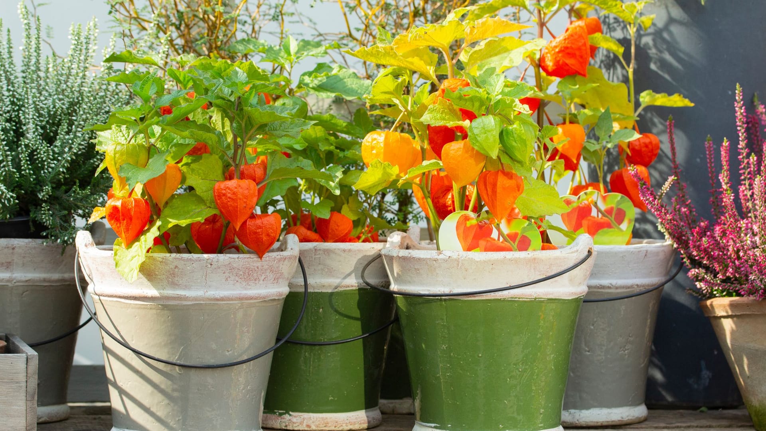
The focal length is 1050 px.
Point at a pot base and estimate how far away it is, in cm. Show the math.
Position in the image: (323, 421)
Edges: (262, 422), (382, 420)
Size in the image = √((382 − 262)² + (422 − 420)²) = 120 px
True size ≈ 12.2 cm
Distance from the camera = focal length × true size ÷ size in the image = 1050 × 12.2 ÷ 120 = 106.8 cm
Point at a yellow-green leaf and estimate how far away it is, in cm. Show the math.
Position in the image: (401, 58)
Edges: (344, 50), (435, 64)
Size in the image = √((435 − 344)² + (64 − 50)²) = 92 px
True size ≈ 8.7 cm
Distance from the camera = focal length × true size ÷ size in the image = 1050 × 8.7 ÷ 92 = 99.3 cm
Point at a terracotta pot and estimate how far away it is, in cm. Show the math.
Position in the image: (615, 336)
Edges: (593, 425), (640, 241)
Size in the image = √((640 − 593)² + (425 − 241)²) = 190 px
True size ≈ 19.9 cm
Distance from the camera = focal length × true size ÷ size in the image = 1050 × 19.9 ÷ 190 = 110.0 cm
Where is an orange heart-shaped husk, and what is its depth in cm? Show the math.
Position in the image: (567, 54)
Edges: (547, 74), (587, 30)
Size in the image = √((587 − 547)² + (74 − 30)²) = 59 px
True size ≈ 6.2 cm
Distance from the camera = focal length × true size ÷ size in the image = 1050 × 6.2 ÷ 59 = 110.3 cm
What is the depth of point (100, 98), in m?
1.125
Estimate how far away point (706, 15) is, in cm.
120.7
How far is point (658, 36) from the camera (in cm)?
122.7
